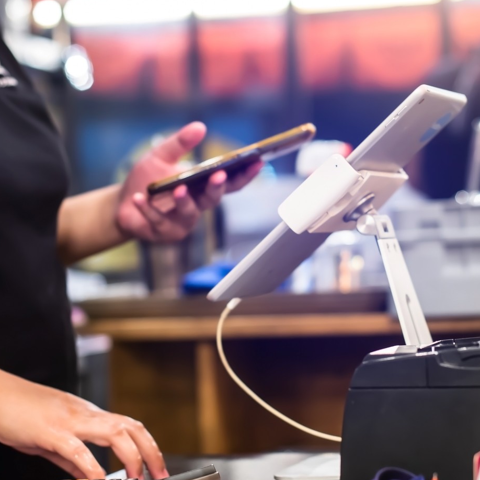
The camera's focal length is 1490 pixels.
Question: What's the real length of the white tablet @ x=363, y=157, longest dimension, in centimeters?
Answer: 27.2 centimeters

